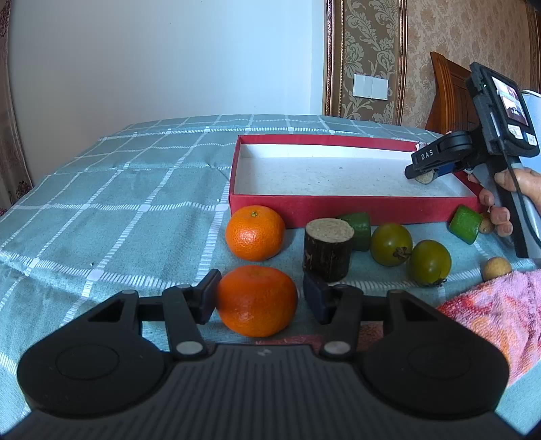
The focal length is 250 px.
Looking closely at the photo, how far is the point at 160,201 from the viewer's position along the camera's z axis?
265 mm

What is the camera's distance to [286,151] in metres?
0.367

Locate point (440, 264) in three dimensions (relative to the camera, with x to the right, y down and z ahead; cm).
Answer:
(12.5, 3.6, 14.4)

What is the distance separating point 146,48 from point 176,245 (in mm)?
822

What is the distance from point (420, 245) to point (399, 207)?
0.196ft

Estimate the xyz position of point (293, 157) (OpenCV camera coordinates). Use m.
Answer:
(0.045, -0.084, 0.366)

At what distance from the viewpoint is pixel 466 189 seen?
26.4cm

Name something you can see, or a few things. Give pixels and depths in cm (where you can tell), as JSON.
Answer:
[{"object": "red box", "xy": [324, 213]}, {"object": "dark sugarcane stub", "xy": [328, 249], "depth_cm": 15.6}, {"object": "pink towel", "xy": [493, 318]}]

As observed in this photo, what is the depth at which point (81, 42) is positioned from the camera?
1.843 feet

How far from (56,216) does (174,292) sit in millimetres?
263

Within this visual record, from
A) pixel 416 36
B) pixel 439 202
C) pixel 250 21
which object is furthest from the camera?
pixel 416 36

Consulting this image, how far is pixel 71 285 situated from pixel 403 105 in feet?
3.964

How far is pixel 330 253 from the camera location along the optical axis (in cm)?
15.7

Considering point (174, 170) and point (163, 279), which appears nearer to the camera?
point (163, 279)

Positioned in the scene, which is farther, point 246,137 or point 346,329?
point 246,137

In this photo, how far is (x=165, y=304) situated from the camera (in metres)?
0.084

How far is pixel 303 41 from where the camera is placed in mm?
775

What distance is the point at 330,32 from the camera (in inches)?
27.17
